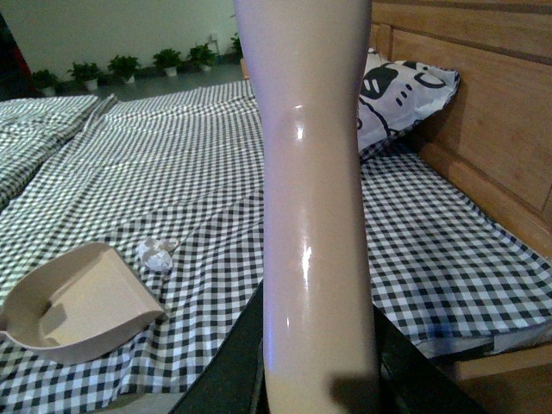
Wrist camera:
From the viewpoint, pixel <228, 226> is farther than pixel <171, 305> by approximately 152 mm.
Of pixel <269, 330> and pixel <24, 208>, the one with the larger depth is pixel <24, 208>.
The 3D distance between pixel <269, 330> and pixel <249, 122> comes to 1116 mm.
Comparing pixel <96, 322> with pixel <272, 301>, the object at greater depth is pixel <96, 322>.
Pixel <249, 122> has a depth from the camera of 1139 mm.
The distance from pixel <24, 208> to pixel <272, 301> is 995 mm.
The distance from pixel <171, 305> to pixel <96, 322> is 114 mm.
